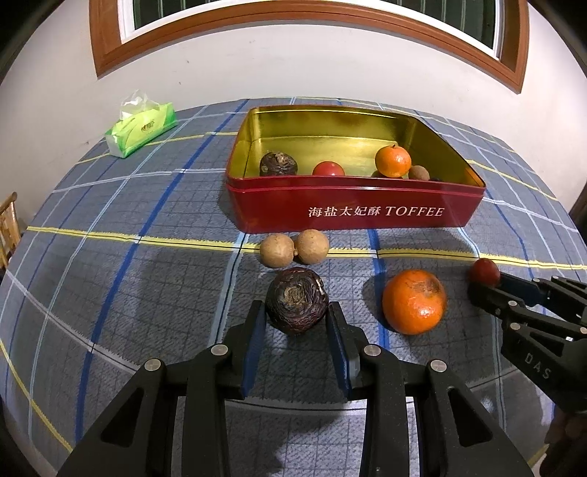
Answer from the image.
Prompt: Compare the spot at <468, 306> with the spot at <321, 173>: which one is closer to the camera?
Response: The spot at <468, 306>.

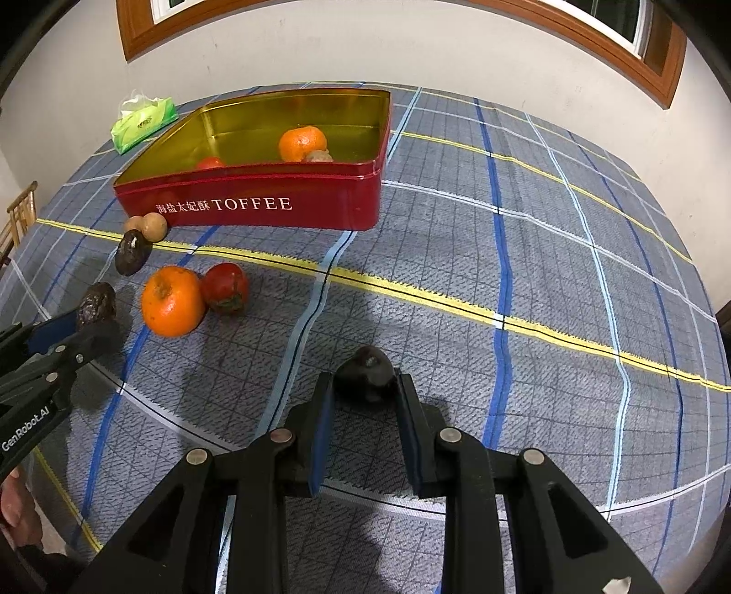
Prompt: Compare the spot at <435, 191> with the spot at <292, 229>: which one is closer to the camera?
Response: The spot at <292, 229>.

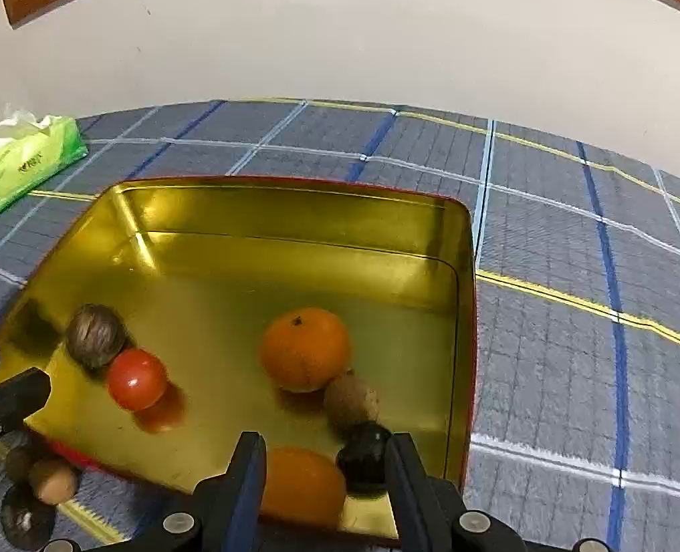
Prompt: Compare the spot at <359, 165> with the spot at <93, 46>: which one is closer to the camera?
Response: The spot at <359, 165>.

